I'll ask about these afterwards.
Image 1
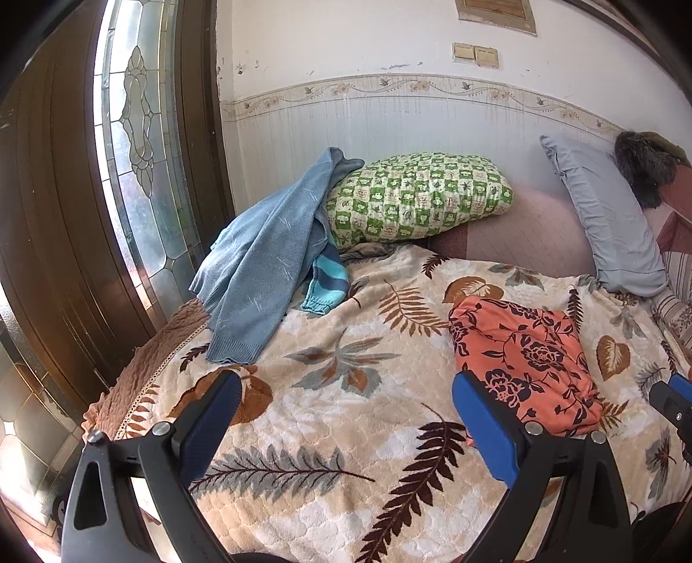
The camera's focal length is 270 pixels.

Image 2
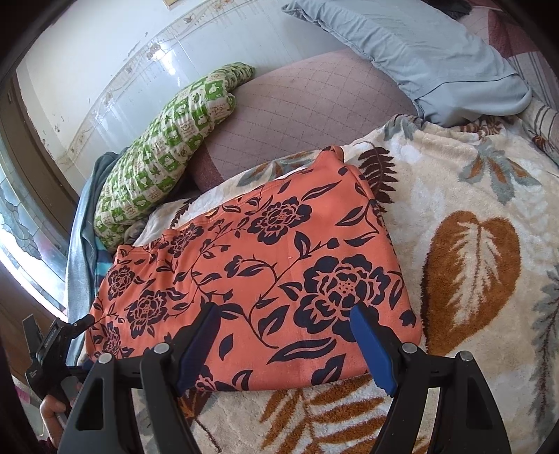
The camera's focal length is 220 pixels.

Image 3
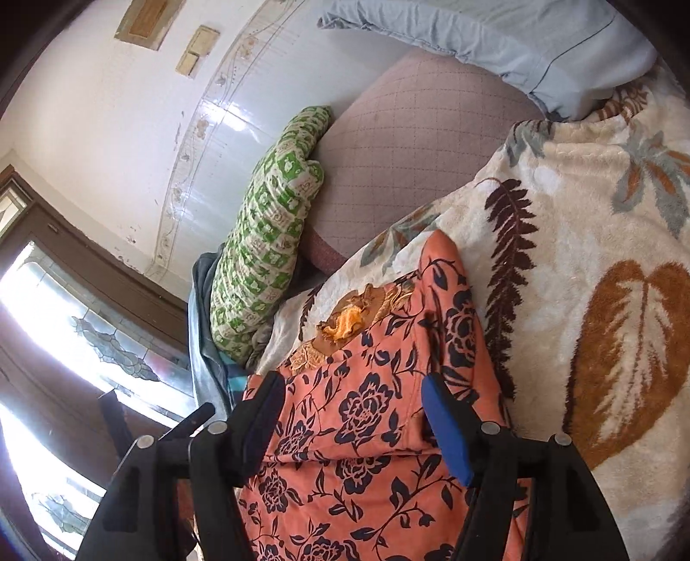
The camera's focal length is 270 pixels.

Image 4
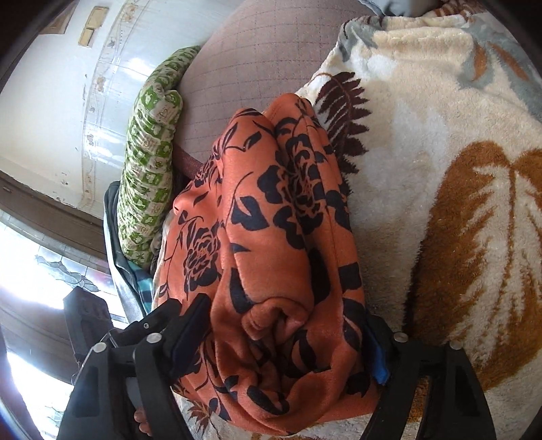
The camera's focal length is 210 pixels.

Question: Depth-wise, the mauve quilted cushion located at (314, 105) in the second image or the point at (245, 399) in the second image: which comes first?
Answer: the point at (245, 399) in the second image

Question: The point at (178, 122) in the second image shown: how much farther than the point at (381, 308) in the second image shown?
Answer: Estimated 8.0 inches.

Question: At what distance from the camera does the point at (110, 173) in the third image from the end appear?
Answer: I'd say 17.3 inches.

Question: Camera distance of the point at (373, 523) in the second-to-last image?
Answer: Roughly 6.7 inches.

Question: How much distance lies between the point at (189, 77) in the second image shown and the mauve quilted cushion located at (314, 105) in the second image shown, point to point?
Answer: Looks like 20.7 inches.

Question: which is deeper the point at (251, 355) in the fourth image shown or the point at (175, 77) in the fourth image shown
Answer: It's the point at (175, 77) in the fourth image shown.

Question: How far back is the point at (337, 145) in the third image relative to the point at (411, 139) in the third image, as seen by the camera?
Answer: It's 2.8 inches farther away.

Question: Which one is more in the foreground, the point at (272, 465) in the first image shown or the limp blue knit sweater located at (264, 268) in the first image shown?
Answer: I'd say the point at (272, 465) in the first image shown.

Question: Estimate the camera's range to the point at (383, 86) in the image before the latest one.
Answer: Its depth is about 13.4 inches.

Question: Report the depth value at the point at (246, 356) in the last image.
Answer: 3.4 inches from the camera.

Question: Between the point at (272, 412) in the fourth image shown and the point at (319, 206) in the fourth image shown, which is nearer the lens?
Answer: The point at (272, 412) in the fourth image shown is nearer.

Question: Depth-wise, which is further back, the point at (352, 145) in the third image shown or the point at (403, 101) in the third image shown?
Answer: The point at (352, 145) in the third image shown lies farther out.

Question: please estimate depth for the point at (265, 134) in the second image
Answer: Roughly 15.5 inches.

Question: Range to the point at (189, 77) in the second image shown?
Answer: The camera is 20.5 inches from the point at (189, 77) in the second image shown.

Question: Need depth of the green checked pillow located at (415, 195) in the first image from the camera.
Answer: 23.5 inches, roughly.

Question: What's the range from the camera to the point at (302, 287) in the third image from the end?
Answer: The camera is 6.7 inches from the point at (302, 287) in the third image from the end.

